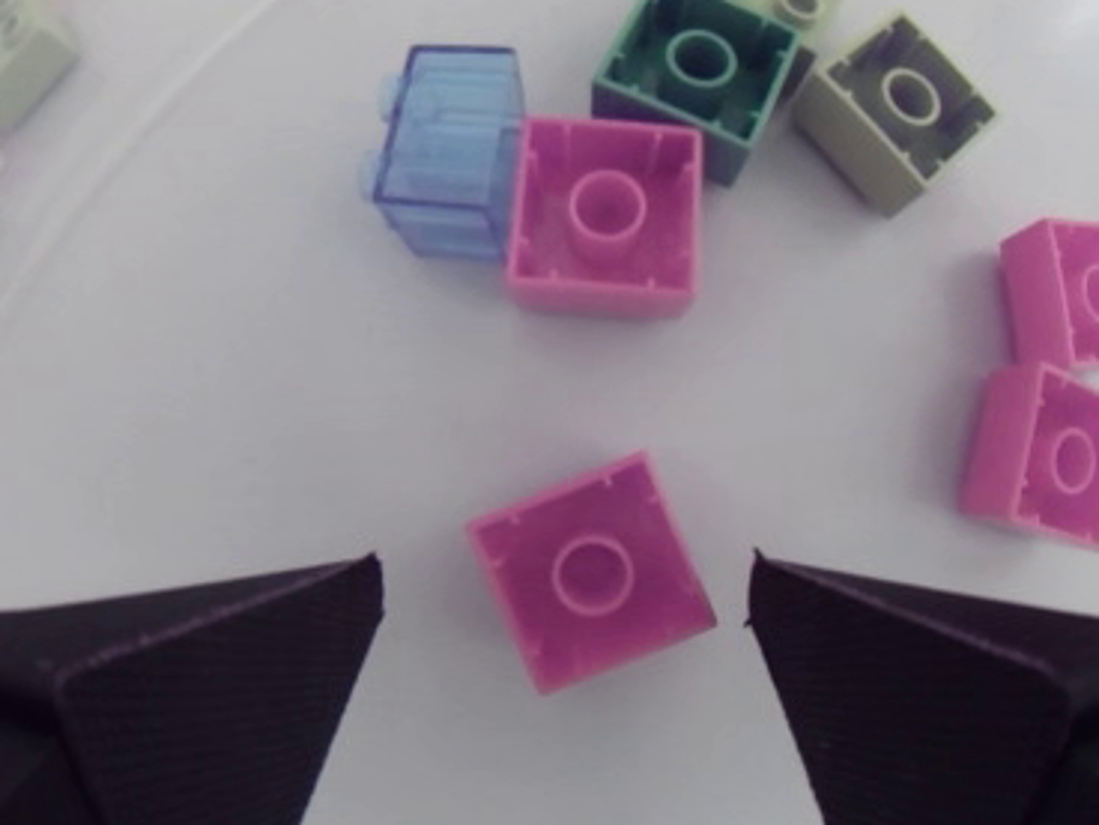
The green brick seen at (37,34) and the pink square brick seen at (580,551): distance (centimeters)?
About 19 cm.
How much jaw opening does the pink square brick seen at (580,551) require (centimeters)?
About 3 cm.
the depth at the pink square brick seen at (580,551) (centimeters)?
About 11 cm.
